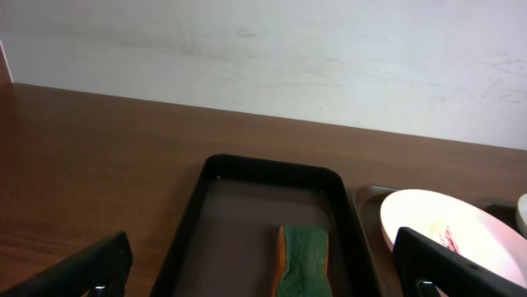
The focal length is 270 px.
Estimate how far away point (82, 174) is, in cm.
36.7
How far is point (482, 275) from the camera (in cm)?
6.1
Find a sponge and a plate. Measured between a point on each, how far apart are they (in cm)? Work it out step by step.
Sponge: at (300, 277), depth ≈ 24.1 cm
Plate: at (441, 217), depth ≈ 37.7 cm
Offset in the image plane ≈ 22.0 cm
Depth offset = 37.7 - 24.1 = 13.6 cm
Distance = sqrt(offset in the image plane^2 + depth offset^2) = sqrt(22.0^2 + 13.6^2) = 25.9 cm
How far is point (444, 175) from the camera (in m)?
0.49
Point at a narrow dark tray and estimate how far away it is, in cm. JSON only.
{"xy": [368, 196], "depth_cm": 40.4}
